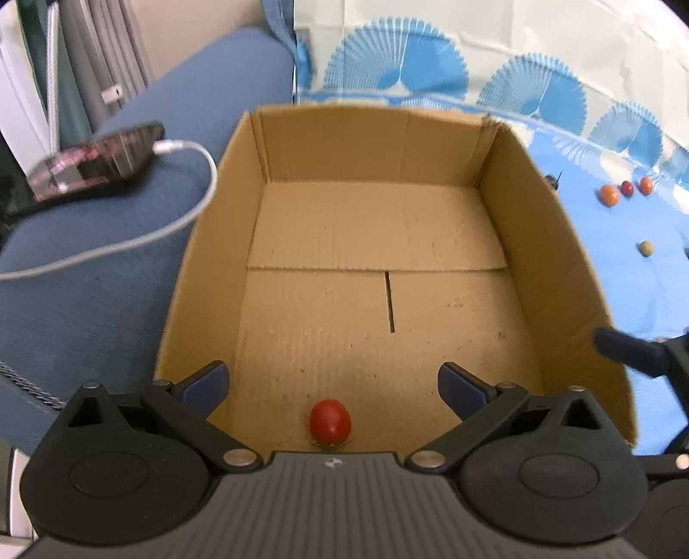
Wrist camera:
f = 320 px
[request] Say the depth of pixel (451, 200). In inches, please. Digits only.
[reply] 14
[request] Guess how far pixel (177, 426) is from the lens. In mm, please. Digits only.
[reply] 68
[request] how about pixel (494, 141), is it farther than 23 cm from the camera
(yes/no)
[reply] Yes
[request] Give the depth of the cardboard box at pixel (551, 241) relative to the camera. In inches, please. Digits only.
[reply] 9
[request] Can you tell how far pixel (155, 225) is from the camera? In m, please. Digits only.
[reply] 0.18
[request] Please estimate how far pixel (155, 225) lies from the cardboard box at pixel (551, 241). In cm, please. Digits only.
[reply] 31
